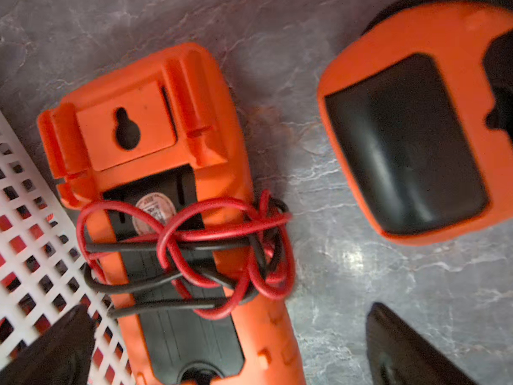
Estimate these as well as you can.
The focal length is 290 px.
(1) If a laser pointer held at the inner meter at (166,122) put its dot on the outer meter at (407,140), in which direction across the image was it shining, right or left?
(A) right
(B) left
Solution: A
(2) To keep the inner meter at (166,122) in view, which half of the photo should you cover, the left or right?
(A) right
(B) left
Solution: A
